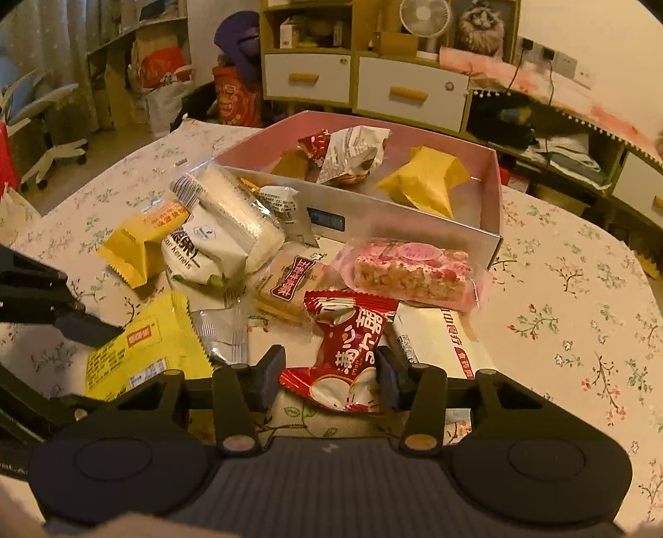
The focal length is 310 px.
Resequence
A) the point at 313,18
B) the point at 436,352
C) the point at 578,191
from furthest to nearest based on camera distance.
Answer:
1. the point at 313,18
2. the point at 578,191
3. the point at 436,352

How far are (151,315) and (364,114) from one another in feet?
3.452

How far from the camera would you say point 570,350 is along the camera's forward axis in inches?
6.71

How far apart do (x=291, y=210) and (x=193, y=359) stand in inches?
4.92

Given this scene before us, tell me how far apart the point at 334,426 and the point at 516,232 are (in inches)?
10.01

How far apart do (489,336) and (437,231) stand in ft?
0.259

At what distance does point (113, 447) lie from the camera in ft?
0.147

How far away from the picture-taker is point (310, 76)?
0.947m

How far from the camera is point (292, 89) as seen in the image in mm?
1015

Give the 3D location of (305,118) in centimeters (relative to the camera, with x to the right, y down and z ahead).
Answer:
(-3.2, -22.1, 37.4)

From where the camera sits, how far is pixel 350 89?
92.6 cm

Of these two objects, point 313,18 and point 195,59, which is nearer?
point 313,18

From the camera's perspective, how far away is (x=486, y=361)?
0.155 m

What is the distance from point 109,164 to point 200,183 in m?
1.567

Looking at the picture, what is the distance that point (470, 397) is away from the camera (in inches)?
3.29

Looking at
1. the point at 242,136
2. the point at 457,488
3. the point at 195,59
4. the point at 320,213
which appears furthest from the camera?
the point at 195,59

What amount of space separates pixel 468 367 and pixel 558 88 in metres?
1.014

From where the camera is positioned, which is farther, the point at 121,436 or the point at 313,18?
the point at 313,18

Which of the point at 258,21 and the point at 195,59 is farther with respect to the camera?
the point at 195,59

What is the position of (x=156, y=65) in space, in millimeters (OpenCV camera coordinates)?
(-905, -1133, 1119)

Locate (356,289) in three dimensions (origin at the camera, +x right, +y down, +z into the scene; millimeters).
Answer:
(17, 5, 195)

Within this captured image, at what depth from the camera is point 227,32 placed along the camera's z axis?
91.4cm

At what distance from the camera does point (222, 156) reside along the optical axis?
0.267 meters
